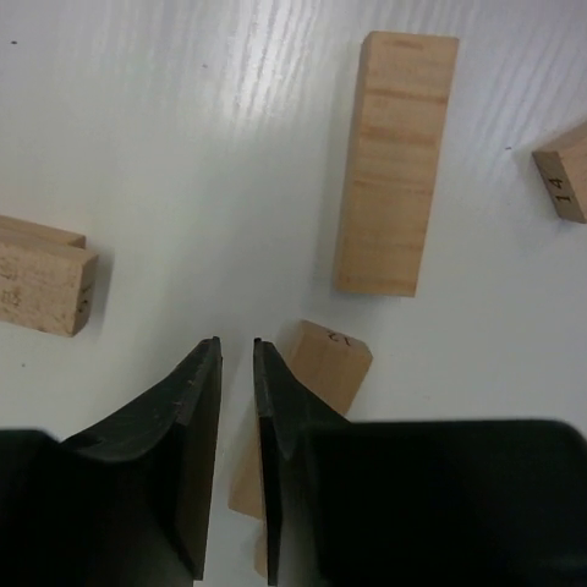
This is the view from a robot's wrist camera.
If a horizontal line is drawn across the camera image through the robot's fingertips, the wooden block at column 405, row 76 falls above it.
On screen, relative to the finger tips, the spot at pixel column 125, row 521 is lower.
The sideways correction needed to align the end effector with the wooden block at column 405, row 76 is 49 millimetres right.
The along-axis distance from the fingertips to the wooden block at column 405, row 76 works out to 50 millimetres.
